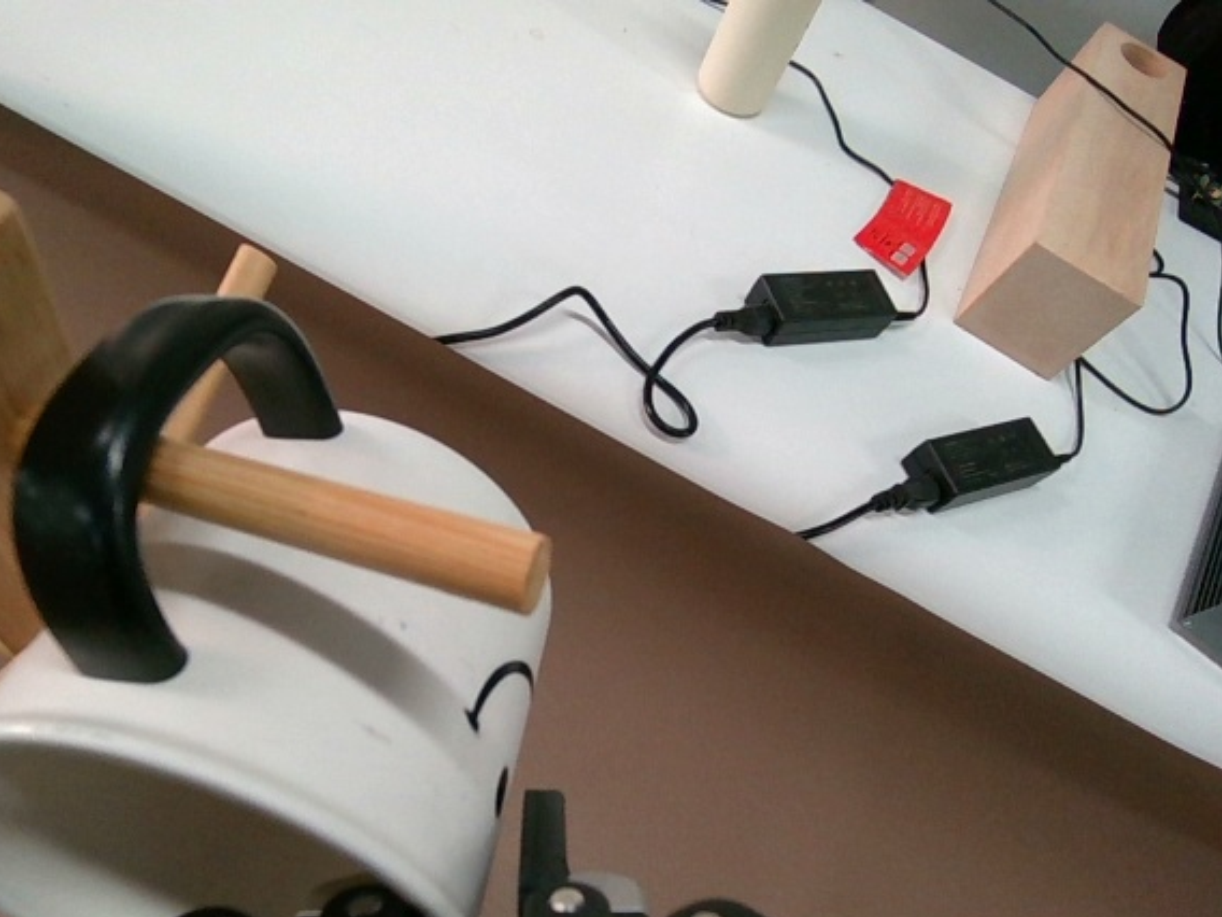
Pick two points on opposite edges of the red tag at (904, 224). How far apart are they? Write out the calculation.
Physical size ≈ 5.6 cm
Edge pixels: (880, 206), (932, 245)
Apparent size = √((932 − 880)² + (245 − 206)²) = 65 px
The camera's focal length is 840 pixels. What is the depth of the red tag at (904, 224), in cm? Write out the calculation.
Depth = focal length × physical size / apparent size = 840 × 5.6 / 65 = 72.4 cm
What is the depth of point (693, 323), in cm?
60.6
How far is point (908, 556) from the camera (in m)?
0.561
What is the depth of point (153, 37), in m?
0.602
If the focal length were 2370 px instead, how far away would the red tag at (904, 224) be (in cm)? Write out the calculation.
Depth = focal length × physical size / apparent size = 2370 × 5.6 / 65 = 204.2 cm
